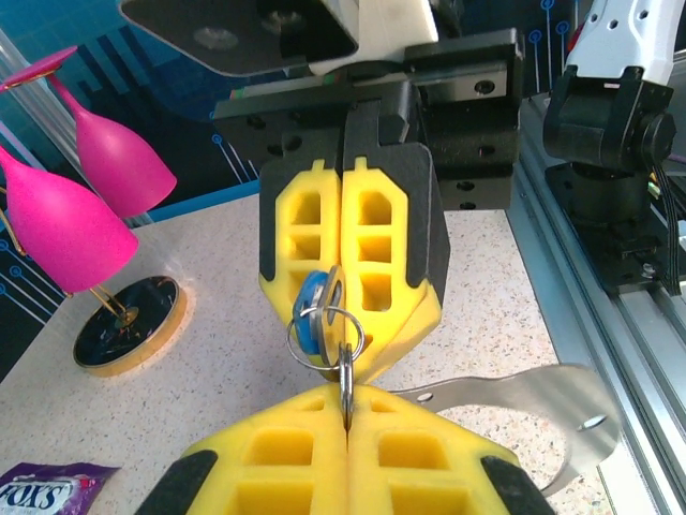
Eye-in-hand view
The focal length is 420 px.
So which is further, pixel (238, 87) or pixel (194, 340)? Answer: pixel (238, 87)
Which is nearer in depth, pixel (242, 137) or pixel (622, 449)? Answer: pixel (242, 137)
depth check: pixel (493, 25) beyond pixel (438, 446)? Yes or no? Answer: yes
